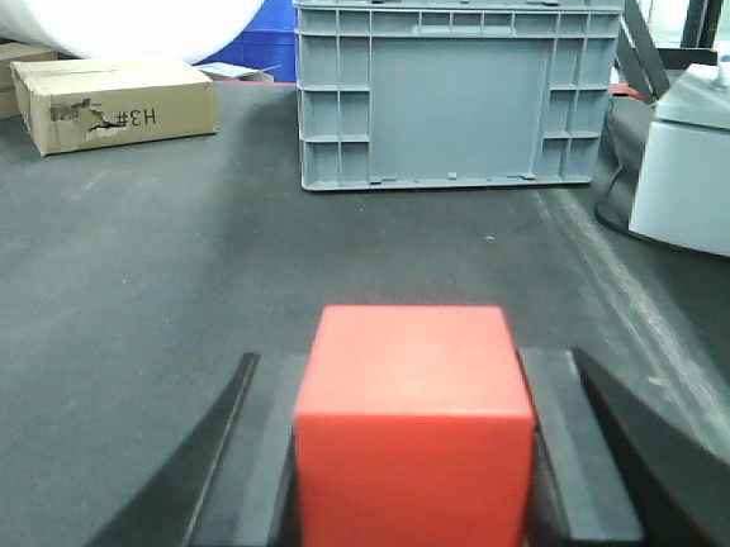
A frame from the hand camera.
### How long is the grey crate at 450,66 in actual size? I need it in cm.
38.4 cm

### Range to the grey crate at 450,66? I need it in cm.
76.4 cm

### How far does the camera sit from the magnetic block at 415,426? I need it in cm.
8.8 cm

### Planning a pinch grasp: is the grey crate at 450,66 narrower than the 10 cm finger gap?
no

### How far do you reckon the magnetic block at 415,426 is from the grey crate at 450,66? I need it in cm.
71.2 cm

